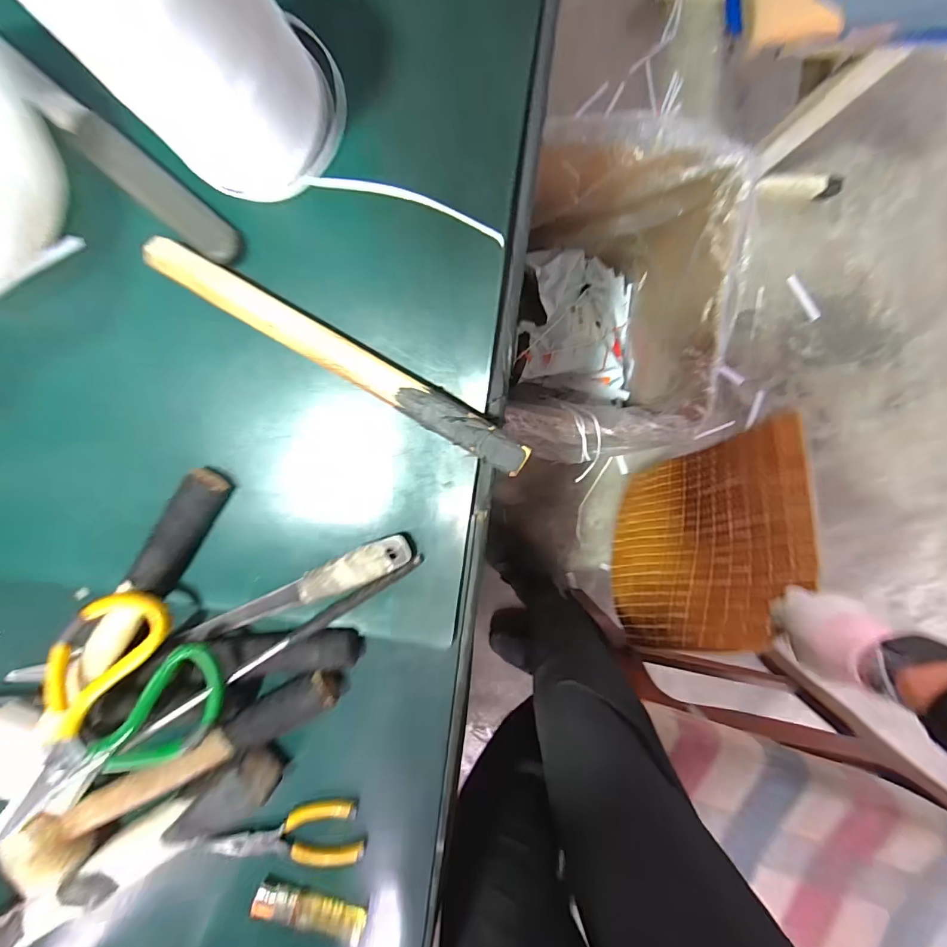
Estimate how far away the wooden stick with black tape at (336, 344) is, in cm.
26.8
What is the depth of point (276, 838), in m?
0.32
